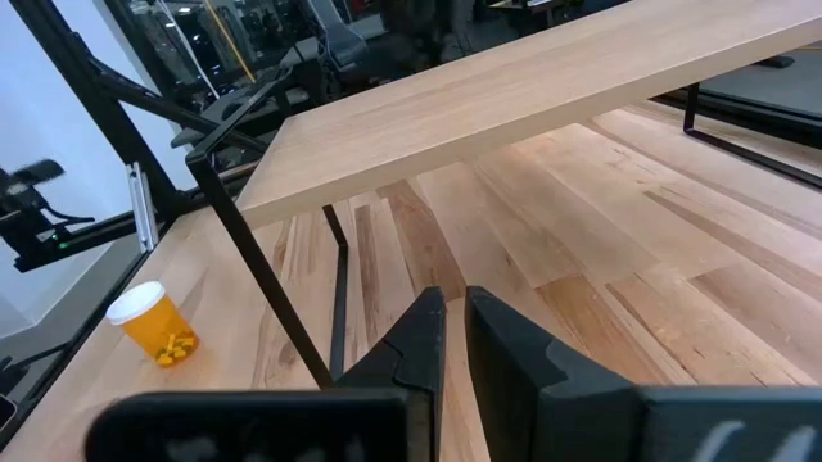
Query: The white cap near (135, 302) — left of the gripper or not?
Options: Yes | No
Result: Yes
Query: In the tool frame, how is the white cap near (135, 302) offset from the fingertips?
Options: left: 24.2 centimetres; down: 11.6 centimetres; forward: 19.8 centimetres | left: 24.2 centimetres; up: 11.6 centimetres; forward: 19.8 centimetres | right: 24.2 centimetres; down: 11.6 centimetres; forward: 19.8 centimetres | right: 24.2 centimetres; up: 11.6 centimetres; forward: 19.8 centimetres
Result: left: 24.2 centimetres; down: 11.6 centimetres; forward: 19.8 centimetres
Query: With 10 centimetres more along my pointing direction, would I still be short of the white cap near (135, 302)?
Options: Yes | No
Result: Yes
